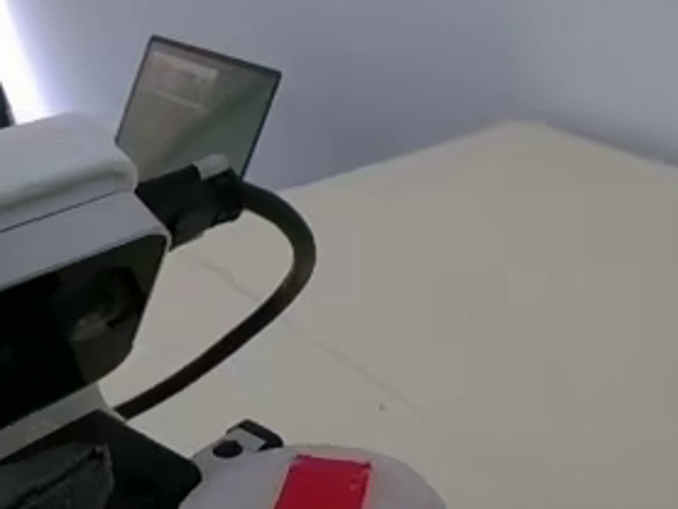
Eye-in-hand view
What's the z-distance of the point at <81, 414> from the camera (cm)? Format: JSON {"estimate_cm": 19.6}
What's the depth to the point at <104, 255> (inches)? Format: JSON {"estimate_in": 6.3}
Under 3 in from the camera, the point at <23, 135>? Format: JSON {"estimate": false}
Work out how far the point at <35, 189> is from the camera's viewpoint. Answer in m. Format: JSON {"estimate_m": 0.160}
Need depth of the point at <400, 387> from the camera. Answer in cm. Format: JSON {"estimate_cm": 53.4}
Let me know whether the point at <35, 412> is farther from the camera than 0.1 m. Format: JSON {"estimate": true}
